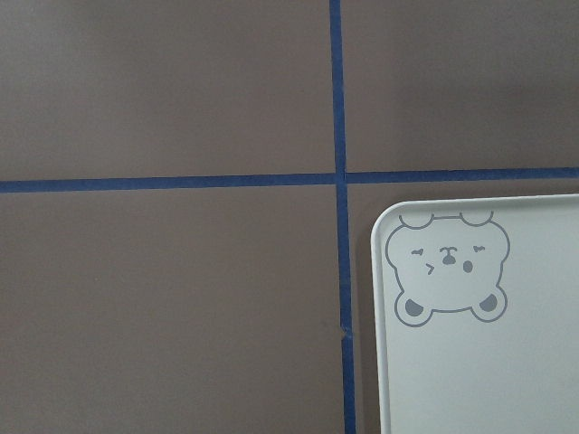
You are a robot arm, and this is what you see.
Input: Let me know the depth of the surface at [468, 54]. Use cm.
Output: ~38.2 centimeters
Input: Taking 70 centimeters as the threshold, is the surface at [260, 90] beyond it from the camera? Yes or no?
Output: no
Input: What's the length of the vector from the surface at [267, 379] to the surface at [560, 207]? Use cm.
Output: ~30.5 centimeters
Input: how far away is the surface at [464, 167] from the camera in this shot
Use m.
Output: ~0.379 meters
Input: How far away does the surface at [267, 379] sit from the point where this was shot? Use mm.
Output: ~364 millimeters
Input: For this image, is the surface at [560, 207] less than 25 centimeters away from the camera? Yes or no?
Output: no
